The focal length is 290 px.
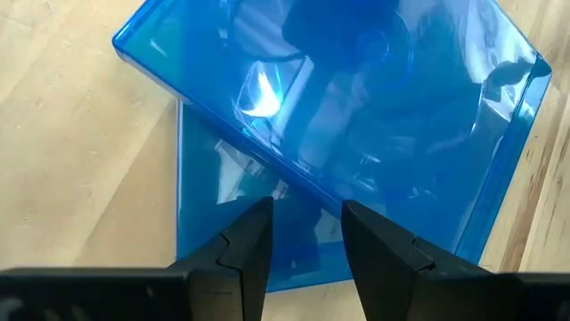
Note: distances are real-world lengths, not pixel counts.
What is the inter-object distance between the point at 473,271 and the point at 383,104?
9.7cm

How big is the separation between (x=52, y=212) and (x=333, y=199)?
0.11m

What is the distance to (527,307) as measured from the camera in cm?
3.7

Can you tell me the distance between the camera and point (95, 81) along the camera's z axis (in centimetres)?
10.6

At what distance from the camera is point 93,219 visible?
0.340 ft

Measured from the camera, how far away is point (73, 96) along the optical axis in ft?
0.34

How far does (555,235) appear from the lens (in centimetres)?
19.4

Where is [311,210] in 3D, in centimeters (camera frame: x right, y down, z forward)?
(1.1, 2.1, 12.7)

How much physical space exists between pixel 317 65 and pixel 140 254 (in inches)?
4.20

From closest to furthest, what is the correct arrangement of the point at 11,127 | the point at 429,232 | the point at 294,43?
the point at 11,127
the point at 294,43
the point at 429,232

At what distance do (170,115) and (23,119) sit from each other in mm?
47

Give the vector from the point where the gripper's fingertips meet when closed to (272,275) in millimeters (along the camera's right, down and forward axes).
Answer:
(-16, 27, 10)

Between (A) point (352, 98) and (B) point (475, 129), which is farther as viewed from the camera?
(B) point (475, 129)

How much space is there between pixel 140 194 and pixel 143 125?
1.05 inches

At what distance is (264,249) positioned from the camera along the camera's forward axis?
3.10 inches

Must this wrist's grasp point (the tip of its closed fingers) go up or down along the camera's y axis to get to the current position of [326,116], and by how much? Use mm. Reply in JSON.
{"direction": "up", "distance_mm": 40}

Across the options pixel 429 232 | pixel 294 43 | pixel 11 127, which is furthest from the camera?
pixel 429 232

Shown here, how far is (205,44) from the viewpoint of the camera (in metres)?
0.10

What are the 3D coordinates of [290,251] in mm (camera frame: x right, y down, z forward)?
(2, 37, 123)

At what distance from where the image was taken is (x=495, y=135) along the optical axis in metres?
0.16

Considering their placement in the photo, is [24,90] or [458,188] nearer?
[24,90]

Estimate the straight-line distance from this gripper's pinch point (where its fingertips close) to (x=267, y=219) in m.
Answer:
0.03

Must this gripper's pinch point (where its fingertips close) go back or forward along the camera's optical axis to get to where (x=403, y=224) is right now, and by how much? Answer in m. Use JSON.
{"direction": "forward", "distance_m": 0.032}

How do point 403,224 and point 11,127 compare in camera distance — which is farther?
point 403,224

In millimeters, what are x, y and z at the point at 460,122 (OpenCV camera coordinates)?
(95, -22, 156)

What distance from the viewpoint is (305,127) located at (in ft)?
0.41

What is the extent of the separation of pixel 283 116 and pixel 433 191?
0.290 ft
